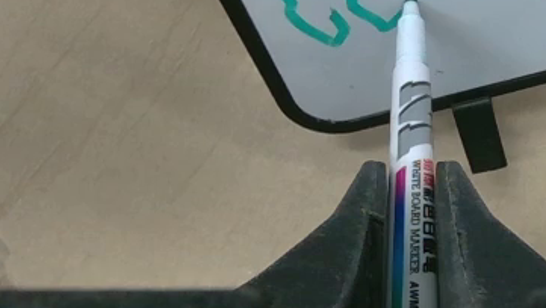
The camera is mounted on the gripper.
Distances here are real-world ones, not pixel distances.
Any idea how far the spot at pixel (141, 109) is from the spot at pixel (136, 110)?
2 mm.
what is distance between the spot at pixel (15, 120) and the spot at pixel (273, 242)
121 mm.
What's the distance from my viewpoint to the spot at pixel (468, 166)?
240 mm.
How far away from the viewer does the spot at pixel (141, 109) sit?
283 mm.
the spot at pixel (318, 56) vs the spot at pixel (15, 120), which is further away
The spot at pixel (15, 120).
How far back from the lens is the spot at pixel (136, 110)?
284 mm.
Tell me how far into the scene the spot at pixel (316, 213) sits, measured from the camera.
258 mm.
